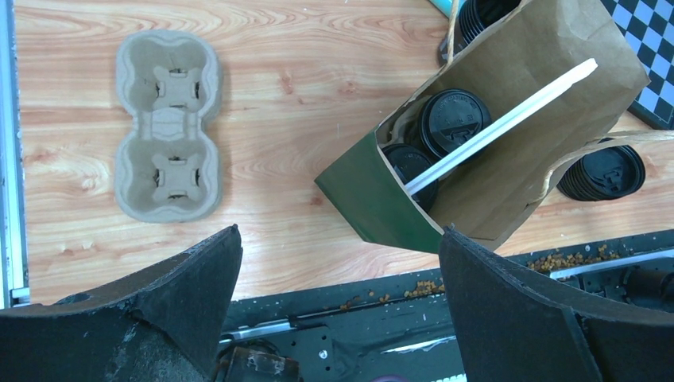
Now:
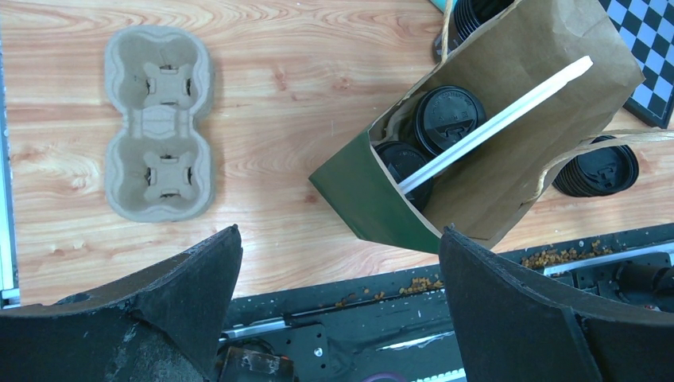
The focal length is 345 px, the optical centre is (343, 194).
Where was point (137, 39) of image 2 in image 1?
[147, 43]
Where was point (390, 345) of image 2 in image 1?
[395, 348]
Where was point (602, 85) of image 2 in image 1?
[607, 88]
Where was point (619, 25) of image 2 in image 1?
[624, 30]
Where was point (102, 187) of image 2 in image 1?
[111, 188]
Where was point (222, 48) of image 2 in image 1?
[231, 52]
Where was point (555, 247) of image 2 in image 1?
[561, 251]
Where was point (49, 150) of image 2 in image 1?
[61, 151]
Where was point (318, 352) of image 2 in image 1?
[323, 355]
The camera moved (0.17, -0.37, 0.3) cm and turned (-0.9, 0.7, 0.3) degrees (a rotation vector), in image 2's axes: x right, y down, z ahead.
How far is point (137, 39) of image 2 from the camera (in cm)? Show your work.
Same point in image 1: (147, 43)
Lens distortion: small
Corrected for the turn = (147, 43) rotated by (0.9, -0.7, -0.3) degrees = (139, 36)
Disparity in y = 36 - 39 = -3 px, too small to triangulate
Estimated depth ~ 37.2 cm
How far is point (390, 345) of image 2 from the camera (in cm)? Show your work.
Same point in image 1: (395, 348)
Lens distortion: small
Corrected for the turn = (395, 348) rotated by (0.9, -0.7, -0.3) degrees = (391, 341)
Disparity in y = 341 - 345 = -4 px, too small to triangulate
Estimated depth ~ 47.5 cm
